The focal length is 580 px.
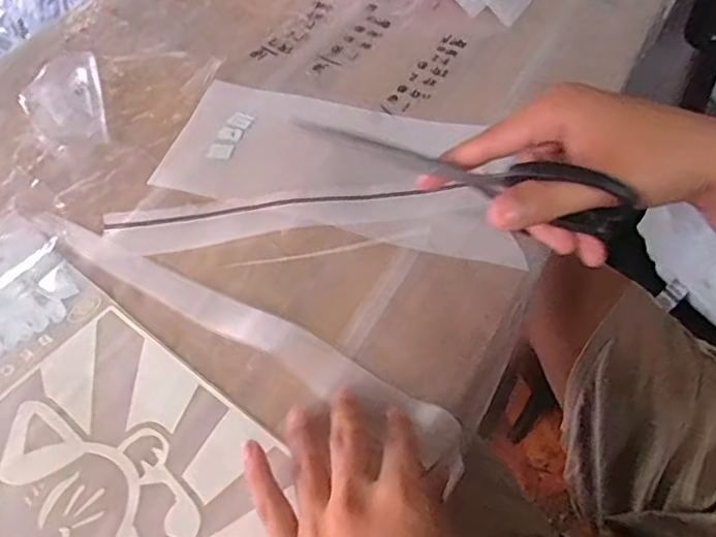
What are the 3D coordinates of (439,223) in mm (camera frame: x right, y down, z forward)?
(59, -33, 418)

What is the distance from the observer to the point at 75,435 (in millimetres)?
349

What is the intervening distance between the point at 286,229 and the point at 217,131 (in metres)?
0.135

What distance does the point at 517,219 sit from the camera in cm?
28.1

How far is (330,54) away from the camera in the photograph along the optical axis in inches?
22.25

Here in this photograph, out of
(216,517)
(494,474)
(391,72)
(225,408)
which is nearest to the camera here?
(216,517)

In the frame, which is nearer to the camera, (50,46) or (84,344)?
(84,344)

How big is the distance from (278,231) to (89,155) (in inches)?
7.47

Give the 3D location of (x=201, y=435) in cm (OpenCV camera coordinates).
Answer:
(-9.2, 9.9, 34.7)

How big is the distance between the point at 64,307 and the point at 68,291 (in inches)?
0.49

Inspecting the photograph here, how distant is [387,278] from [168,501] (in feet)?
0.637

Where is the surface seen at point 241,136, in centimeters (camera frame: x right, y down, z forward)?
(-10.0, -11.3, 49.9)

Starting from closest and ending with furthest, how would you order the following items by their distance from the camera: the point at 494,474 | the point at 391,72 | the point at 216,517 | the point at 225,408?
the point at 216,517, the point at 225,408, the point at 494,474, the point at 391,72

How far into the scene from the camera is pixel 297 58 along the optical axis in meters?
0.564

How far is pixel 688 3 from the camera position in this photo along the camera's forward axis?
74.5 cm

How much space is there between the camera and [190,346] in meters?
0.382

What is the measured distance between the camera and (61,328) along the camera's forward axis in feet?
1.283

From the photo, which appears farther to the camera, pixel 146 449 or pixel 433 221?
pixel 433 221

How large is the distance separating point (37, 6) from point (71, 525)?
1316 millimetres

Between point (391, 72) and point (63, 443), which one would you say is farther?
point (391, 72)

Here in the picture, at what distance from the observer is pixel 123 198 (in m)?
0.461

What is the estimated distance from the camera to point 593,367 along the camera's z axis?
479 mm

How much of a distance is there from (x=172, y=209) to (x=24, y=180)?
0.133m
